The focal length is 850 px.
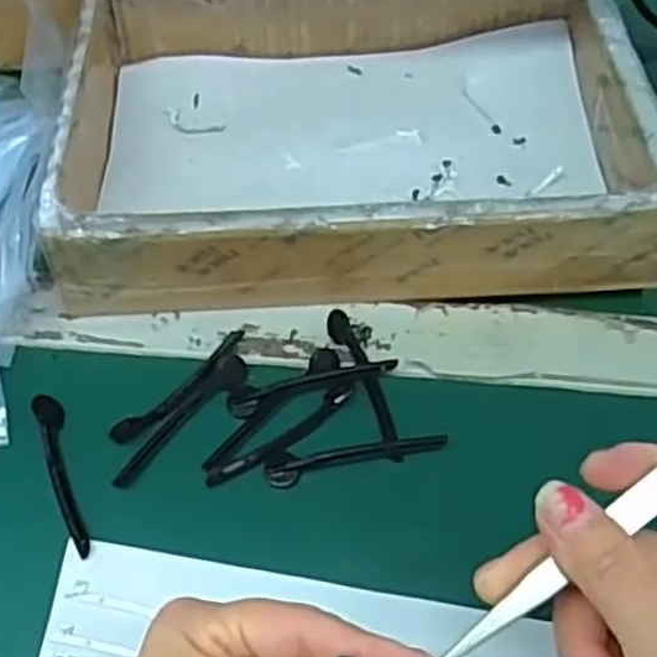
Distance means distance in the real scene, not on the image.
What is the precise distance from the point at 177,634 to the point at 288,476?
0.103 m

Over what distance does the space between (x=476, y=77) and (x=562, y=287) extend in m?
0.136

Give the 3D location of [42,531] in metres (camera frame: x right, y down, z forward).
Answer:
(-0.112, 0.080, 0.329)

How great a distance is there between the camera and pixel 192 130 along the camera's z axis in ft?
1.437

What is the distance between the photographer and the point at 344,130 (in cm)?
43.5

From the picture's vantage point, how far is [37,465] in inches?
13.58

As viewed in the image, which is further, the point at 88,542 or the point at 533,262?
the point at 533,262

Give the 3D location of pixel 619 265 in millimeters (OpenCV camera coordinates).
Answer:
(129, -28, 381)

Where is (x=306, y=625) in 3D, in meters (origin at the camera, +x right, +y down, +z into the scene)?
(-0.007, 0.088, 0.249)

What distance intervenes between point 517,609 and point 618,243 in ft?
0.607

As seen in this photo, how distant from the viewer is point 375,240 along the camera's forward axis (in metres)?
0.356

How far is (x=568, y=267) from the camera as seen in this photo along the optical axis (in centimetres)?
37.7

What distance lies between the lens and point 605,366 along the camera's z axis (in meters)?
0.367

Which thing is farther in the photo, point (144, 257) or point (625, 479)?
point (144, 257)

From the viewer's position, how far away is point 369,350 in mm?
374

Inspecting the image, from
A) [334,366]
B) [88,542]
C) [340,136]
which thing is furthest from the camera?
[340,136]

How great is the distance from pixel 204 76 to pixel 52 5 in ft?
0.293

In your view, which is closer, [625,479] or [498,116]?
[625,479]

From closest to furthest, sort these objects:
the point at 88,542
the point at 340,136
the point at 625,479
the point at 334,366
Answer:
the point at 625,479 → the point at 88,542 → the point at 334,366 → the point at 340,136

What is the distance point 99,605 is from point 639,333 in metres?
0.254

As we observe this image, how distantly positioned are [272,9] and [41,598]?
1.042 ft

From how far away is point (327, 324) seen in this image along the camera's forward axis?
1.248 ft

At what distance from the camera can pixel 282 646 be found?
248 mm
